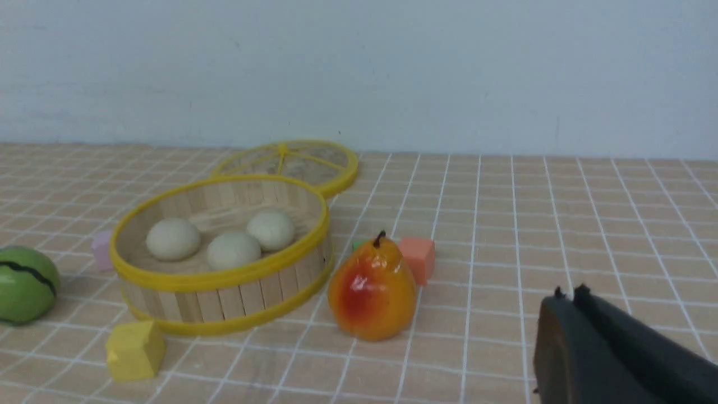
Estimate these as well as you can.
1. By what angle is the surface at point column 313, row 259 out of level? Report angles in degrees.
89
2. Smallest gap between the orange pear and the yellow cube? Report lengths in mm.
147
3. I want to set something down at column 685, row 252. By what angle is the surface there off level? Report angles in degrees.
0
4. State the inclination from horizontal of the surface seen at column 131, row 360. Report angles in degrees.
88
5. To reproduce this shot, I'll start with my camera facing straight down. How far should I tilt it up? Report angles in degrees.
62
